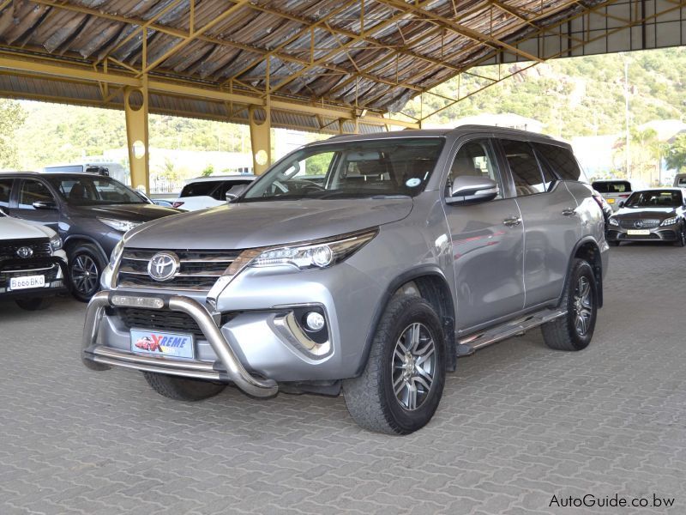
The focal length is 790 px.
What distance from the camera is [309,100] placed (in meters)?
35.9

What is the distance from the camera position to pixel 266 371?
4.24 meters

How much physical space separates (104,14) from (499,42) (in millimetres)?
17034

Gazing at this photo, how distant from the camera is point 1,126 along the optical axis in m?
70.4

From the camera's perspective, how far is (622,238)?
62.0 feet

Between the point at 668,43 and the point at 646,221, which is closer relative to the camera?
the point at 646,221

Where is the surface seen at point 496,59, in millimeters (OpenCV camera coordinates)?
(7606, -9822, 39125)

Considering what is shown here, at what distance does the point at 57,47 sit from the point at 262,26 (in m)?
6.73

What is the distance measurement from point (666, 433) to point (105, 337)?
343cm

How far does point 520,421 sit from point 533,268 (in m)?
1.50

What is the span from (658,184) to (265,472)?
79.3 metres

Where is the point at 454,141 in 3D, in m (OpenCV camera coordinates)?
(0.78, -0.81, 5.50)

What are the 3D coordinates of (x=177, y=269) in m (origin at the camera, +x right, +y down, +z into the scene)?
(-0.94, 0.07, 4.48)

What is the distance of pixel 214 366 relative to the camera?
4.26m

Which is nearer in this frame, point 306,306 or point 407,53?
point 306,306

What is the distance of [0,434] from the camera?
16.3 ft

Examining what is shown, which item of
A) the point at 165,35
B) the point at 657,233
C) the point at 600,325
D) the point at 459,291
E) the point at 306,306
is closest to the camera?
the point at 306,306

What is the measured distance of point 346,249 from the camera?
4.35 metres

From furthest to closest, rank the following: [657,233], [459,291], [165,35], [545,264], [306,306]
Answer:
[165,35], [657,233], [545,264], [459,291], [306,306]

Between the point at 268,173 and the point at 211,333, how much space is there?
7.52ft

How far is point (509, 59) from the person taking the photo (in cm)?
3897

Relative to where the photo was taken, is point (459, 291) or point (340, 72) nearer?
point (459, 291)

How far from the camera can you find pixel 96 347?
480 centimetres
